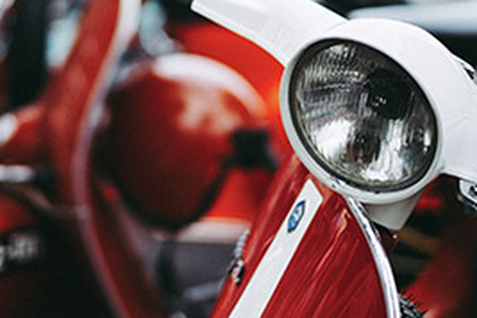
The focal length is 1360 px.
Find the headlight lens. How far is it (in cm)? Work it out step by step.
Location: (361, 117)
Edges: (304, 52), (420, 177)
Apparent size = sqrt((420 - 304)**2 + (177 - 52)**2) = 171 px
Physical size ~ 12.7 cm
Depth = focal length * physical size / apparent size = 1360 * 12.7 / 171 = 101.0 cm
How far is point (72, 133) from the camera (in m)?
1.633
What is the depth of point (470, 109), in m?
0.981
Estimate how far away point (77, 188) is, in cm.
163.3
